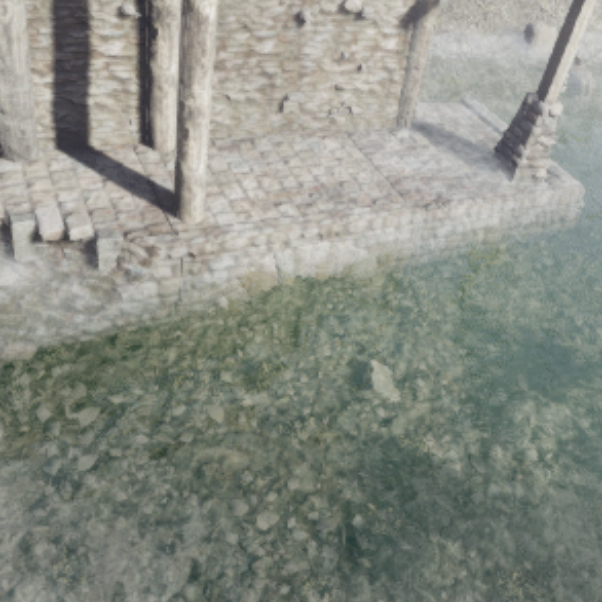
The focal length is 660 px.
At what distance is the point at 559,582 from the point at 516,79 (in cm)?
1267

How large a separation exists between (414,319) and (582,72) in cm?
1028

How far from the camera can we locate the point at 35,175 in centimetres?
993

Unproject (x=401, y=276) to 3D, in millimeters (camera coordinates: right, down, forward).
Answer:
(1739, -453, 11057)

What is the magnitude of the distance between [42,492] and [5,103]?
525 centimetres

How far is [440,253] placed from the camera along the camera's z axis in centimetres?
1157

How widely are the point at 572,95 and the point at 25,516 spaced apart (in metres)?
15.2

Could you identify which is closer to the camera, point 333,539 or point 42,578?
point 42,578

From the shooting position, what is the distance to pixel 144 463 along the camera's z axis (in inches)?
325

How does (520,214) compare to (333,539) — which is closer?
(333,539)

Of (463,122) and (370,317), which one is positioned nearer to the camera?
(370,317)

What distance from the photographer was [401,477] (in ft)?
27.7

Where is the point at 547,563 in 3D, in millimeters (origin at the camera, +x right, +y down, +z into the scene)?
(2908, 3031, 7810)

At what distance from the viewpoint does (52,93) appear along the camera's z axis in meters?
9.88

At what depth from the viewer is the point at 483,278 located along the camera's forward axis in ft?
36.8

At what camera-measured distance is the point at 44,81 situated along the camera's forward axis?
9695 millimetres

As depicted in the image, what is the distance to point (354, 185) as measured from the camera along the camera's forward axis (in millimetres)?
11102

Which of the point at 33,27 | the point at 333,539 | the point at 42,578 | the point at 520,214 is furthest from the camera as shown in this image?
the point at 520,214

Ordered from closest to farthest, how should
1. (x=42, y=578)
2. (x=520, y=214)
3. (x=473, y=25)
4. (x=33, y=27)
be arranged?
(x=42, y=578) < (x=33, y=27) < (x=520, y=214) < (x=473, y=25)

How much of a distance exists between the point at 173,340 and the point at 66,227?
2097 mm

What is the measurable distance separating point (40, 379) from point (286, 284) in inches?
146

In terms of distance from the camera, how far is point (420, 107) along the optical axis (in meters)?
13.9

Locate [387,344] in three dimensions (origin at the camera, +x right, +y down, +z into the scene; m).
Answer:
(1.34, 0.61, 9.99)
